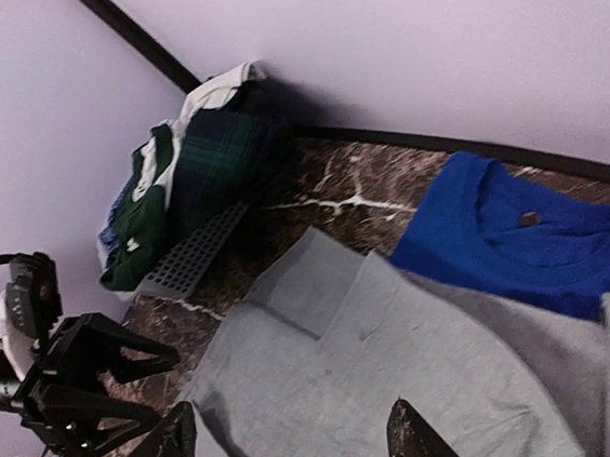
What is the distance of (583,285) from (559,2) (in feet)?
0.696

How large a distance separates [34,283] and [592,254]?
394 millimetres

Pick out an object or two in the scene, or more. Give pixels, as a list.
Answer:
- mesh basket (198, 256)

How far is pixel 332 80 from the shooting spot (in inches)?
17.74

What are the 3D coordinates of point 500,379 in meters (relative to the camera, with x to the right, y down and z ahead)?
(0.142, 0.108, 0.227)

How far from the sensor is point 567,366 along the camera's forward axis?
204 mm

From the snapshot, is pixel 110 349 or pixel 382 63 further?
pixel 382 63

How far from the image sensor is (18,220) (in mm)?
506

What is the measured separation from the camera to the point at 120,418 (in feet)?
0.640

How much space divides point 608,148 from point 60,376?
0.503 metres

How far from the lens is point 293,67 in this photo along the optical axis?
468mm

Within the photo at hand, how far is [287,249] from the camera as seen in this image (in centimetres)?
46.8

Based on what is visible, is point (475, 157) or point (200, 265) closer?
point (475, 157)

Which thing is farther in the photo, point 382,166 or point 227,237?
point 227,237

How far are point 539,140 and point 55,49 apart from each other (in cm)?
71.9

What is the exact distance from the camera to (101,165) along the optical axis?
59.5 cm

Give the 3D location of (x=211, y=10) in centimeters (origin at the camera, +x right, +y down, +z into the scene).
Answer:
(-12.3, -29.4, 42.7)

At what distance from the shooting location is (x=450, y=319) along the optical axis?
0.849 ft
